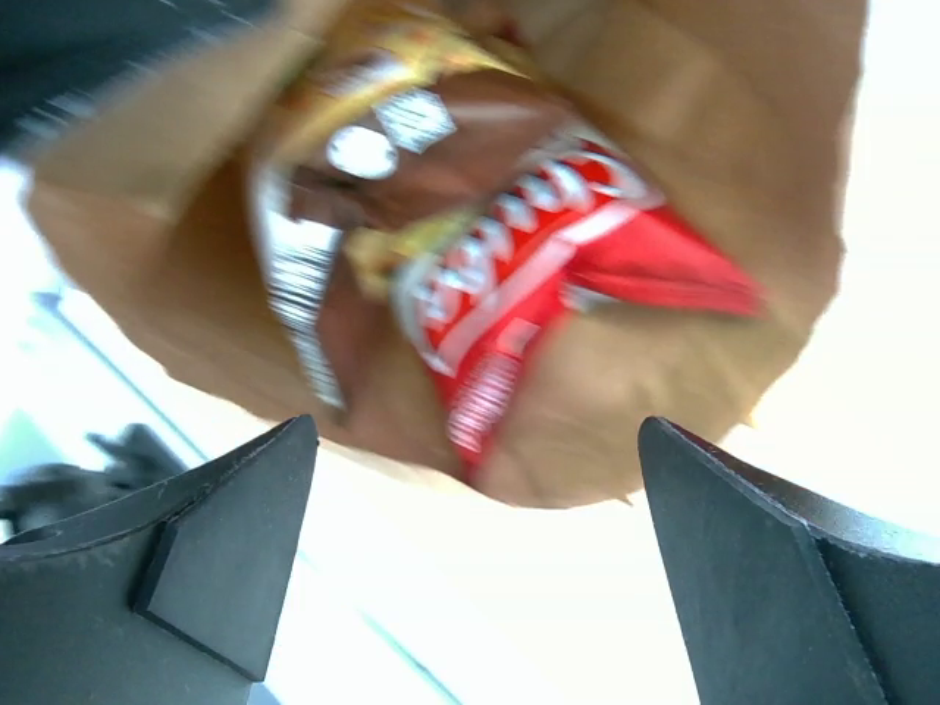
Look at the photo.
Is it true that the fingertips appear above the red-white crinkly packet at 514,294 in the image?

no

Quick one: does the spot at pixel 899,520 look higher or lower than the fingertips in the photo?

lower

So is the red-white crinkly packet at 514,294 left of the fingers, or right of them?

right

